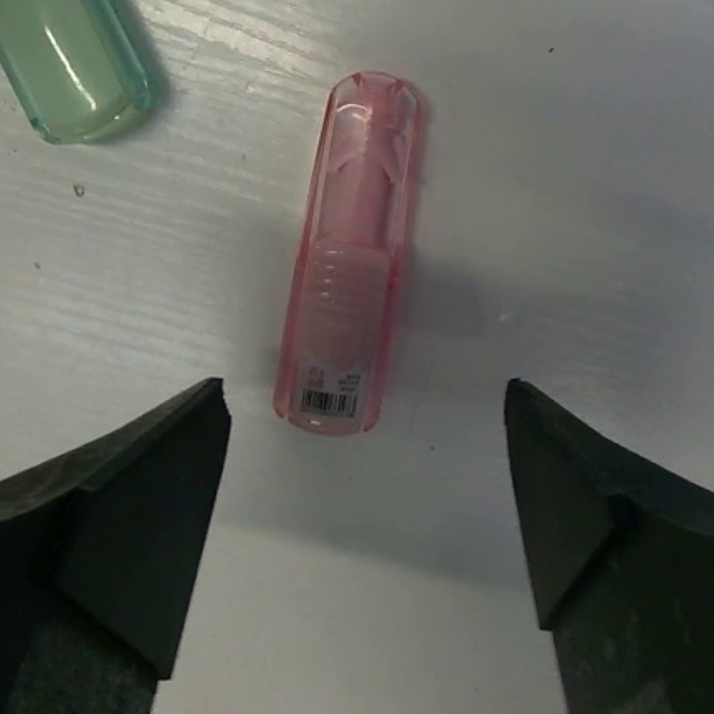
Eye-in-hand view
Q: How much distance separates the camera from the green highlighter at pixel <53, 37>? No need to be exact. Write numbers in words.
A: thirteen centimetres
Q: Is the gripper's aim off the green highlighter at pixel <53, 37> by no more than 4 centimetres? True or false?
A: false
Q: The pink highlighter at pixel <356, 276> is how far from the camera? No need to be exact. Write numbers in words.
A: fifteen centimetres
